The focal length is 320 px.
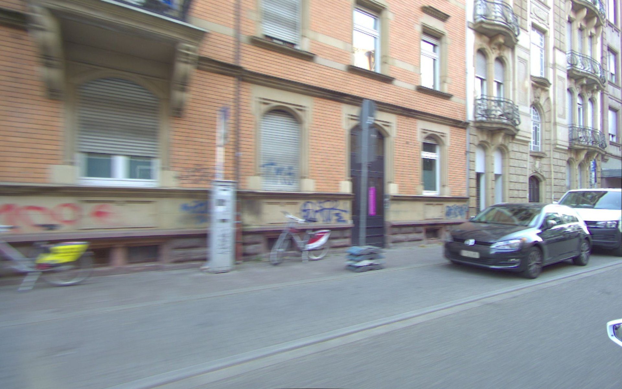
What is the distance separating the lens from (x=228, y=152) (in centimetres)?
696

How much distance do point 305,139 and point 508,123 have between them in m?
8.86

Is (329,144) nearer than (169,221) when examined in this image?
No

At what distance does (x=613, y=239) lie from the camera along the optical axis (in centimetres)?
890

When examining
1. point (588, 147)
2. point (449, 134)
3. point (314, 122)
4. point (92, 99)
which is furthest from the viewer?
point (588, 147)

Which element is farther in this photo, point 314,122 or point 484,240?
point 314,122

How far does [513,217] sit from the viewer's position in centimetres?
871

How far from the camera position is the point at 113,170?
237 inches

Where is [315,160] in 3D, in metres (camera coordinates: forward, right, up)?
(8.29, 0.05, 0.89)

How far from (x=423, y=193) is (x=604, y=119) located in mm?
17562

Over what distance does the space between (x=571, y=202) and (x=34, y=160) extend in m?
14.8

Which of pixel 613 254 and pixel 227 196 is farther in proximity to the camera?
pixel 613 254

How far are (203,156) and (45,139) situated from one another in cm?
257

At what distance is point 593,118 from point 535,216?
16.8m

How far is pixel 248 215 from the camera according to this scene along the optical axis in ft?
24.0

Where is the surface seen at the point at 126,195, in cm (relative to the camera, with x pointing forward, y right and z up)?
(593, -348, 2)

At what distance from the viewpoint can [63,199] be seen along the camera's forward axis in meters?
5.45

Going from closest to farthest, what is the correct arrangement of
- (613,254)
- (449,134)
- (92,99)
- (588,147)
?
(92,99) < (613,254) < (449,134) < (588,147)

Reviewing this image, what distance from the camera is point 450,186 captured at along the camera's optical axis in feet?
37.1

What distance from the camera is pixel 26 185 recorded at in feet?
16.7

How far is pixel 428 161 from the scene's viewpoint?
1143 centimetres

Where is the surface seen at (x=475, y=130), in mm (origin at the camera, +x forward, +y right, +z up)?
(12038, 6127, 2405)

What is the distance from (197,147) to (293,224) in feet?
8.87
